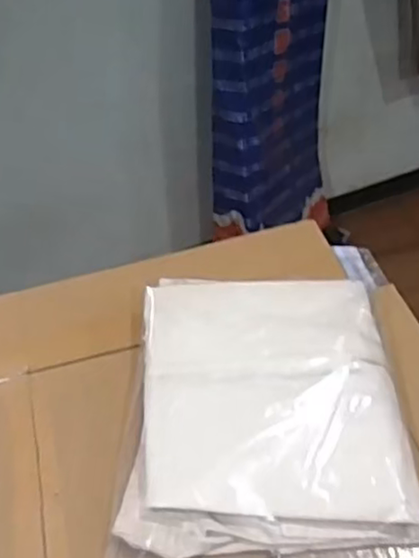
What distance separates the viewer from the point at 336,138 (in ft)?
6.903

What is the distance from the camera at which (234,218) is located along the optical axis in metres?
1.741

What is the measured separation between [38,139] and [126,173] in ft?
0.898

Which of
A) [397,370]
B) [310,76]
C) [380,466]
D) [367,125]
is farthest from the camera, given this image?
[367,125]

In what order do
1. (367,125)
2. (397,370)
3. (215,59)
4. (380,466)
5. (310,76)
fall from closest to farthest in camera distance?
(380,466)
(397,370)
(215,59)
(310,76)
(367,125)

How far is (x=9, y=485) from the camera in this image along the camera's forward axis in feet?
2.077

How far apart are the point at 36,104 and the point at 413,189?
51.62 inches

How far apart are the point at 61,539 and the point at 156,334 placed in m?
0.213

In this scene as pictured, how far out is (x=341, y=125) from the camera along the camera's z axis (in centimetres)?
209.1

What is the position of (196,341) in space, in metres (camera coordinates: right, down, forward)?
(-0.014, 0.064, 0.672)

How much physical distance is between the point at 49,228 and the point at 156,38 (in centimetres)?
62.8

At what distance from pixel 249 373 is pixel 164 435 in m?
0.103

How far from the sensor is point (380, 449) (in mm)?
597

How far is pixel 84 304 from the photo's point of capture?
74.9 centimetres

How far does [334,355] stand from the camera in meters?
0.645

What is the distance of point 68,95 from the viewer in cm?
174.6

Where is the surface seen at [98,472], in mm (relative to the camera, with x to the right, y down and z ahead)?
(-108, 187, 631)

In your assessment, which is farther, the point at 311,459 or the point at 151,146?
the point at 151,146

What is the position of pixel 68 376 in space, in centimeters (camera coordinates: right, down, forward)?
(-15.6, 10.7, 71.1)

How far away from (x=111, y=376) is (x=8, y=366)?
0.127 metres

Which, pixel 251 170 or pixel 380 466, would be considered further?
pixel 251 170

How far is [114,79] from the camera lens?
1.759 m

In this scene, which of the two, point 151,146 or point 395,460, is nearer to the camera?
point 395,460
